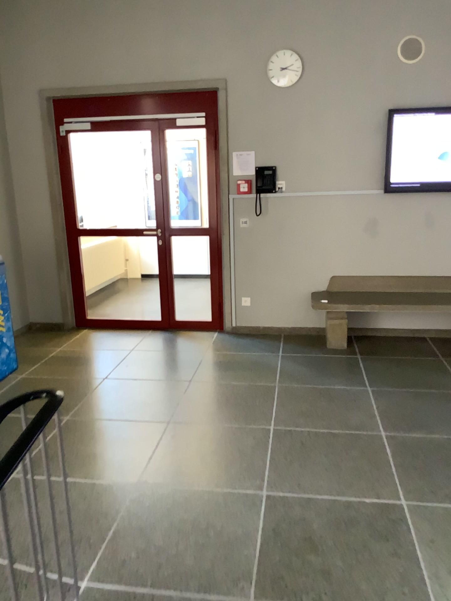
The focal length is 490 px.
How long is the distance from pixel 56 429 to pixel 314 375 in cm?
204

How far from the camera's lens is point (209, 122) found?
4750 millimetres

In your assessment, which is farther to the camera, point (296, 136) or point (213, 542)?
point (296, 136)

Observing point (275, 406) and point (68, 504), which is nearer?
point (68, 504)

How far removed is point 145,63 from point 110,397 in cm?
317

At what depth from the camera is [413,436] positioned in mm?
3043

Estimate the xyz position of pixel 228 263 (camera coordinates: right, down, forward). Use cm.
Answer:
(3, -31, 497)

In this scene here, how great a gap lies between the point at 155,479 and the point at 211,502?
1.23ft

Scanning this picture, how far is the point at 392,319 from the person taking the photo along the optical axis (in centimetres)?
460

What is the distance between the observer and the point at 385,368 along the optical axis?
412 centimetres

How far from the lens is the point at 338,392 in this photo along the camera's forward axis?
12.1 feet

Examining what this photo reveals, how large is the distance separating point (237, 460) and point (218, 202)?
277 centimetres

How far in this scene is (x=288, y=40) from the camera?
4.49m

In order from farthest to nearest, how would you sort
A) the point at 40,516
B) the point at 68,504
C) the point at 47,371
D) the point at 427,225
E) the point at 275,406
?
1. the point at 427,225
2. the point at 47,371
3. the point at 275,406
4. the point at 68,504
5. the point at 40,516

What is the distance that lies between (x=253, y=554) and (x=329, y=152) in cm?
361

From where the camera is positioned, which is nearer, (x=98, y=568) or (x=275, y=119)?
(x=98, y=568)

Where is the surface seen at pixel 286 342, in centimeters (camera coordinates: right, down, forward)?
(60, 47, 480)

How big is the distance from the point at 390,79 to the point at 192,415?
133 inches

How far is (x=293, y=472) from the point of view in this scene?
273cm

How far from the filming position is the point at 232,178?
484cm

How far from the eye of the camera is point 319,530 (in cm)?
227

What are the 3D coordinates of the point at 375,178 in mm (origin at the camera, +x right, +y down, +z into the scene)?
(1418, -1083, 4633)

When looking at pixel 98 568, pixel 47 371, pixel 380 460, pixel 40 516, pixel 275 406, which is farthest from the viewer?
pixel 47 371
